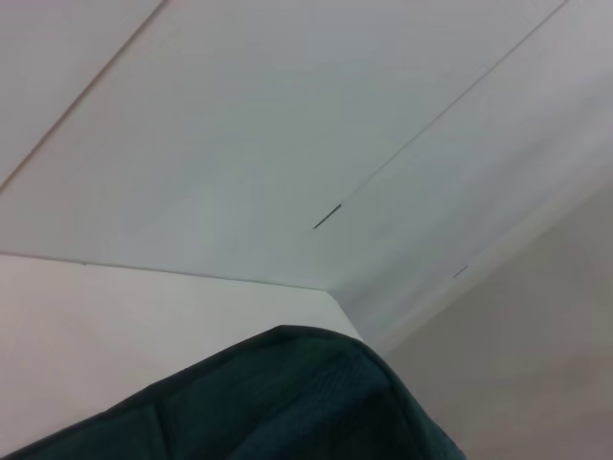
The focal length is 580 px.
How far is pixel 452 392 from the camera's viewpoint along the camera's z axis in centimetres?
160.7

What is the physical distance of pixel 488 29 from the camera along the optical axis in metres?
0.549

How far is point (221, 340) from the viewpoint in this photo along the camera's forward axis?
583mm

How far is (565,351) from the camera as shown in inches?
59.86

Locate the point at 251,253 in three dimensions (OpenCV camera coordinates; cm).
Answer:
(-5.6, 2.3, 66.0)

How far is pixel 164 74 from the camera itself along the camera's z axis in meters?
0.371

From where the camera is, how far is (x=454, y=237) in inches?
42.73

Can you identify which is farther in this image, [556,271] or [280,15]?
[556,271]

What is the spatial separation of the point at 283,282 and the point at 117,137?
430 millimetres

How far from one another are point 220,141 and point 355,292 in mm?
618

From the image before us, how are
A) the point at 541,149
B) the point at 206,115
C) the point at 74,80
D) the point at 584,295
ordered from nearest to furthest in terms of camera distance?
the point at 74,80
the point at 206,115
the point at 541,149
the point at 584,295

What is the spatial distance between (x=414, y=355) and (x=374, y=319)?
0.442 meters

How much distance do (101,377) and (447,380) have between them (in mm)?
1347

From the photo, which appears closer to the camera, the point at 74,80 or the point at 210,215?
the point at 74,80

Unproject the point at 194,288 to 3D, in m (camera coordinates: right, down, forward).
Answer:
(-0.110, 0.059, 0.611)

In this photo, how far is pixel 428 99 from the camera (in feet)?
1.951

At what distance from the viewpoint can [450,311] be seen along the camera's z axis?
1624 millimetres

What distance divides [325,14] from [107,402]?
0.309 metres

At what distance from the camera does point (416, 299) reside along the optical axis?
52.60 inches

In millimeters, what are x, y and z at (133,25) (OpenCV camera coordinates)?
(-93, -116, 329)

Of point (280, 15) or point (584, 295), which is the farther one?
point (584, 295)

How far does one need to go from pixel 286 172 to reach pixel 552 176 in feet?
2.459

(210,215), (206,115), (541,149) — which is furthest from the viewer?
(541,149)
